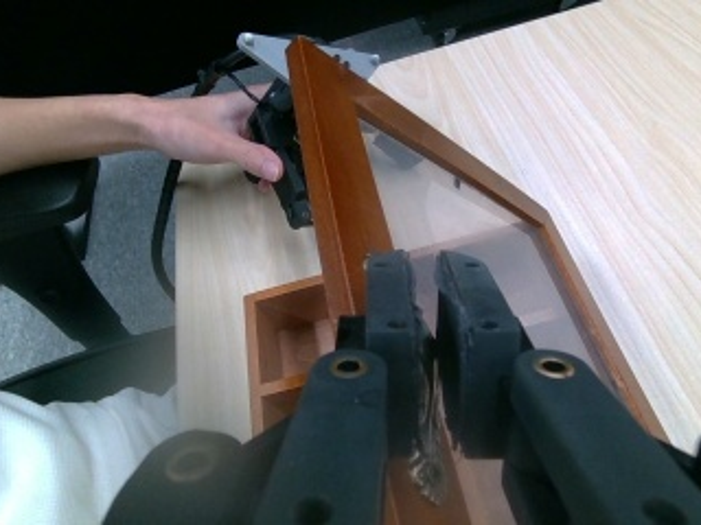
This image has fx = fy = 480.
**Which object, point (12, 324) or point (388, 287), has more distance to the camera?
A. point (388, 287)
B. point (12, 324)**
B.

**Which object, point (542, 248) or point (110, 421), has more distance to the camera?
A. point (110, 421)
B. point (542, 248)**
A.

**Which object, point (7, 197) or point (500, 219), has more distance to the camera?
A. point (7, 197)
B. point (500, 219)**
A.

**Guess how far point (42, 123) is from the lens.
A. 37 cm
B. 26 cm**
A.

